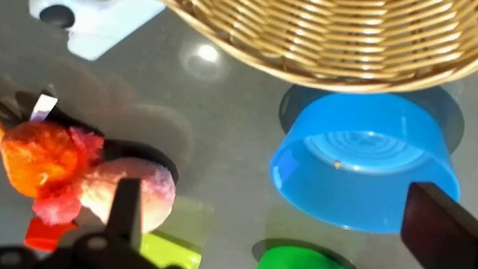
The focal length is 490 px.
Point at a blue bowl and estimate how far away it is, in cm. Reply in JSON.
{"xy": [364, 144], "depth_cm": 36.1}
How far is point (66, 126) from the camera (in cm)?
49.1
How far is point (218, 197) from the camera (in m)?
0.511
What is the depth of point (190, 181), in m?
0.505
